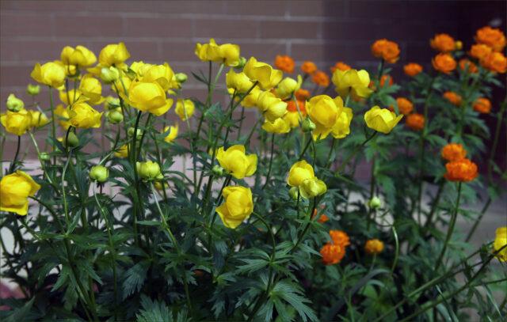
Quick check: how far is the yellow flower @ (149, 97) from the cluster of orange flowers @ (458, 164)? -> ~55.5 centimeters
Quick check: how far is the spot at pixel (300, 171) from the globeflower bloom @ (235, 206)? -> ~8.5 centimeters
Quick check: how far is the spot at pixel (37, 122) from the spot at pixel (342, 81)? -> ~38.7 centimeters
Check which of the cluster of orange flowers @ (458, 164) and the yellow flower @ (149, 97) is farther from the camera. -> The cluster of orange flowers
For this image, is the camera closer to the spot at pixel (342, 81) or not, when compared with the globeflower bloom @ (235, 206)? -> No
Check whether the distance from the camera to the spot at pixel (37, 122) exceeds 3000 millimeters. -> No
